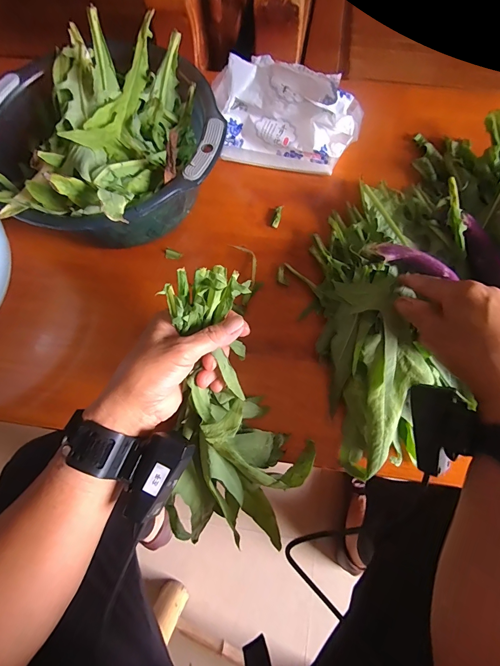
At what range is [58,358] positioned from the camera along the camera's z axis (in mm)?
496

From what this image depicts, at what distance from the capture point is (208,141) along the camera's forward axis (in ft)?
1.182

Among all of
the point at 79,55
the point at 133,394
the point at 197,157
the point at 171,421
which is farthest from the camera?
the point at 79,55

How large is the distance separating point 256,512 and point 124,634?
170mm

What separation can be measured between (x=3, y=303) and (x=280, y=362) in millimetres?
351

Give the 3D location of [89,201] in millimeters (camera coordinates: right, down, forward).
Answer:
(-148, -121, 309)

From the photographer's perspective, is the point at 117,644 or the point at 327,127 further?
the point at 327,127

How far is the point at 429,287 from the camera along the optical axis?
0.311 metres

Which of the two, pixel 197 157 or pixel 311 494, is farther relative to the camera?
pixel 311 494

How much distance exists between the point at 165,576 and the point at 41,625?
0.533 metres

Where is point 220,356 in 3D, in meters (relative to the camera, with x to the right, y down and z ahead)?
(-0.026, 0.022, 0.305)

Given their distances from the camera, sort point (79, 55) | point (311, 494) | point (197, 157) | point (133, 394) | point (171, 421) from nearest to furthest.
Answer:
point (133, 394) < point (171, 421) < point (197, 157) < point (79, 55) < point (311, 494)

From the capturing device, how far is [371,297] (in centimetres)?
36.2

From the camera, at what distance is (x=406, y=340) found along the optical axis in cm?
34.8

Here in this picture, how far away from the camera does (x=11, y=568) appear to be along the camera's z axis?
0.791 ft

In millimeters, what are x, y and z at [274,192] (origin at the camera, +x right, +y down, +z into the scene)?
(34, -193, 462)

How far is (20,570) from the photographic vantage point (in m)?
0.243

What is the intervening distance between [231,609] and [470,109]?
986 millimetres

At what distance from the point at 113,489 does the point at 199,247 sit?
0.290 meters

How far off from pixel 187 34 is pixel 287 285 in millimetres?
428

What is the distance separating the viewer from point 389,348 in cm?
34.3

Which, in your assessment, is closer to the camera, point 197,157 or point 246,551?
point 197,157

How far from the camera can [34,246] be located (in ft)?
1.375
